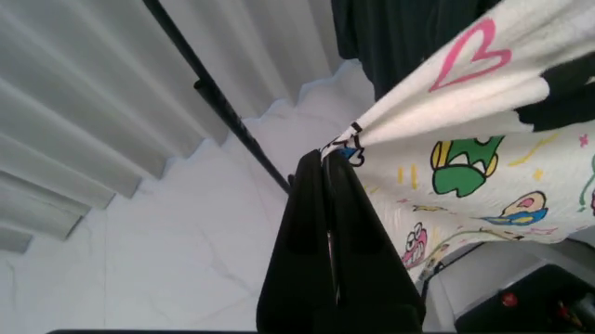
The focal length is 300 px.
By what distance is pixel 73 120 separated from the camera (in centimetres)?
114.2

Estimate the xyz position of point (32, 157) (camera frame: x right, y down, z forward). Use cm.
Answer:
(-105.0, -4.3, 118.0)

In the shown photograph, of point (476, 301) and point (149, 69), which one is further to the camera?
point (149, 69)

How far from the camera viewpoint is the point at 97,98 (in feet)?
3.83

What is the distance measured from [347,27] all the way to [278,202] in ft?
2.40

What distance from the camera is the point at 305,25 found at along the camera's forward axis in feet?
4.13

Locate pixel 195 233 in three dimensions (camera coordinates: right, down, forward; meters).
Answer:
(-0.438, 0.288, 1.318)

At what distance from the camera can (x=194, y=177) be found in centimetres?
146.9

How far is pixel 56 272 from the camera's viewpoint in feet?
4.76

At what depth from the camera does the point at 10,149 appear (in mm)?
1123

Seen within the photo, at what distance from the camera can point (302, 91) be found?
152.5cm

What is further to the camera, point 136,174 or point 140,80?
point 136,174

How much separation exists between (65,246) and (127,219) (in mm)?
378

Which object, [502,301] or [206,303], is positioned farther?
[206,303]

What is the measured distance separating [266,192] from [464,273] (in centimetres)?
81.2

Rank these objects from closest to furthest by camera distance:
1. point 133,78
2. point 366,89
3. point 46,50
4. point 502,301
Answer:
point 502,301 < point 46,50 < point 133,78 < point 366,89

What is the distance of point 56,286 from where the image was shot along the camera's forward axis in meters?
1.41

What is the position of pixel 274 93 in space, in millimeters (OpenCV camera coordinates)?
(-104, -374, 1503)

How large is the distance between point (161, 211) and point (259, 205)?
51.3cm

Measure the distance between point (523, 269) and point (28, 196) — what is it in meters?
1.84

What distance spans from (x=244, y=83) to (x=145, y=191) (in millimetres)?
752

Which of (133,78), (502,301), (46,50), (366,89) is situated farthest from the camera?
(366,89)

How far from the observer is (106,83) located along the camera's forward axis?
111.7cm
